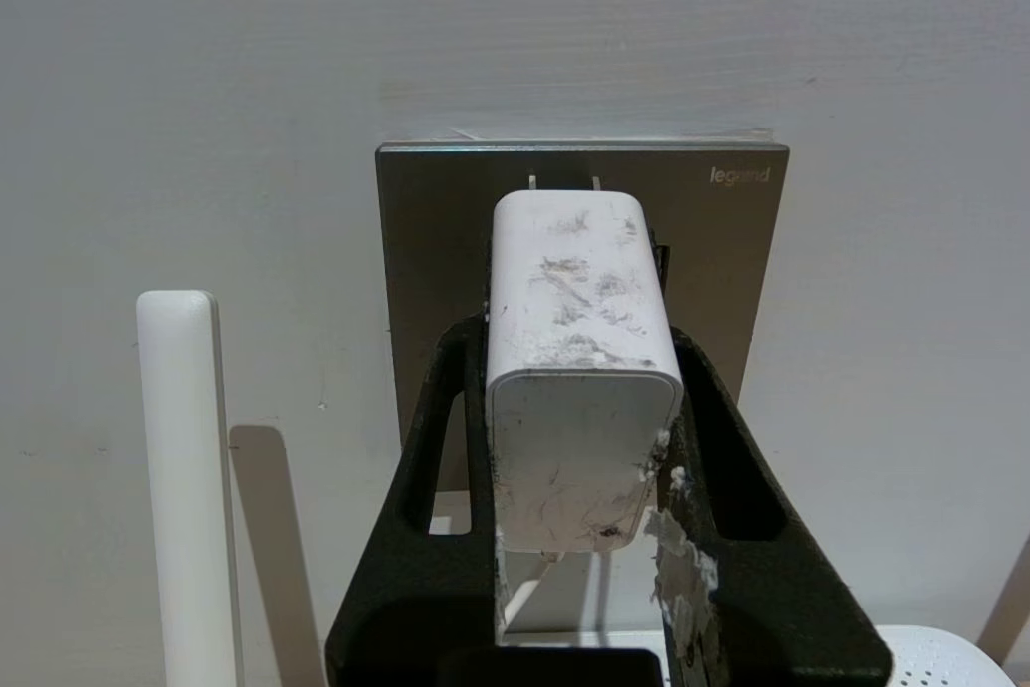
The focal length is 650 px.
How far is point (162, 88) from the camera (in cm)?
12.7
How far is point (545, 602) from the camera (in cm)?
20.2
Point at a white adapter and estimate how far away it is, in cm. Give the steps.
Pixel: (582, 363)
Endpoints: (487, 371), (678, 371)
Span in pixels = 678 - 487 = 191 px
True span ≈ 2.9 cm
Distance from the camera = focal length * true span / span in pixels = 650 * 2.9 / 191 = 9.9 cm
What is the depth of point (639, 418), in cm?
10.4
